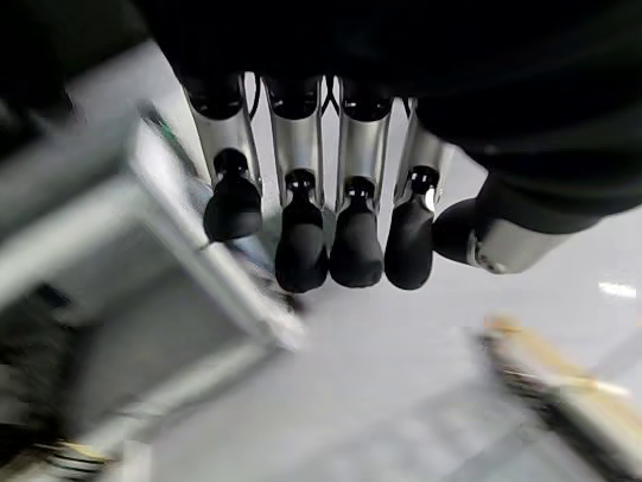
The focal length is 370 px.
how far between the spot at 237,76 and the spot at 541,304
In centimetres, please. -> 71.5
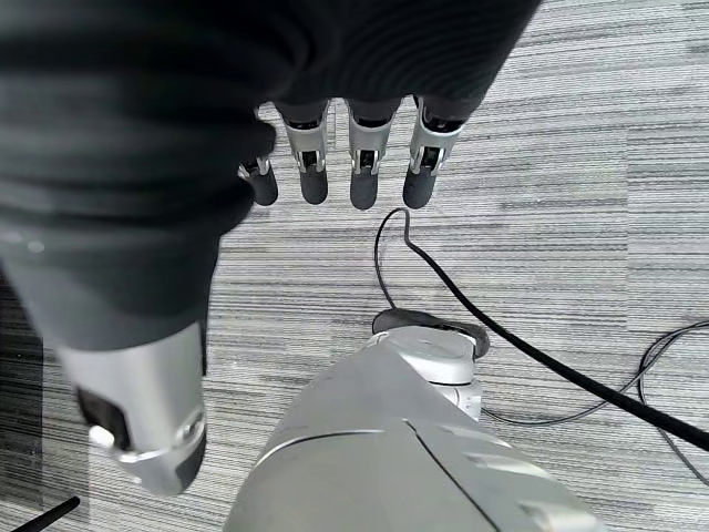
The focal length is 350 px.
how far between the spot at 373,61 and the spot at 650,48
In centimetres, please. -> 71.5
